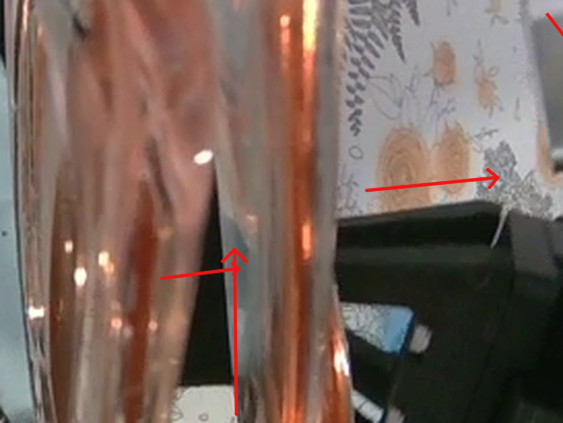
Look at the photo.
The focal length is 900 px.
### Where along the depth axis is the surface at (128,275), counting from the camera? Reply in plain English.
That's 0.071 metres.

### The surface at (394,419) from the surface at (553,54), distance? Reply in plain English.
0.086 metres

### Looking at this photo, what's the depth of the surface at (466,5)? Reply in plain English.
I'd estimate 0.409 metres.

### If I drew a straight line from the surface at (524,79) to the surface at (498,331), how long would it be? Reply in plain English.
0.278 metres or so.

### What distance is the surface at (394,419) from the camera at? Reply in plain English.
Roughly 0.212 metres.

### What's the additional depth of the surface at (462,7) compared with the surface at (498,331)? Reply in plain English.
About 0.206 metres.

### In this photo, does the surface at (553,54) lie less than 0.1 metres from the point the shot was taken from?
No.

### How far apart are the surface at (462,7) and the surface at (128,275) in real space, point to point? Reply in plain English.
I get 0.358 metres.

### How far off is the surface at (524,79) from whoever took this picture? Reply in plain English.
About 0.456 metres.

